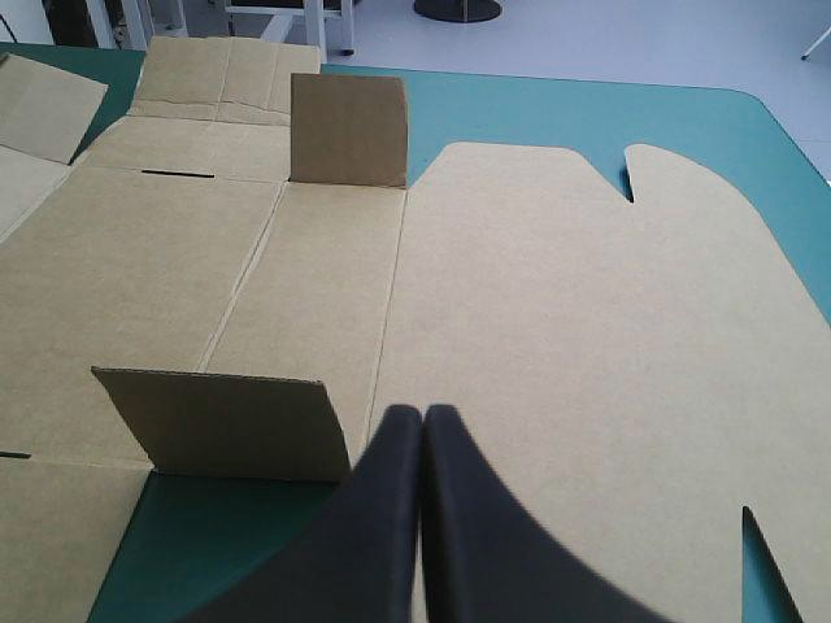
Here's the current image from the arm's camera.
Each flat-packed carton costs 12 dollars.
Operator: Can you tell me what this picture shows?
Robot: A large piece of brown cardboard with creases, slots and a few upright flaps lies unfolded on a green surface, with a dark two-fingered gripper in the foreground.
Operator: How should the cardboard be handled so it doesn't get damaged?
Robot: Gently, folding only along the creases.
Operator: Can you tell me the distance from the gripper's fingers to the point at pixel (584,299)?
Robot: 31.9 centimetres
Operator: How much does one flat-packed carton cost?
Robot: 12 dollars
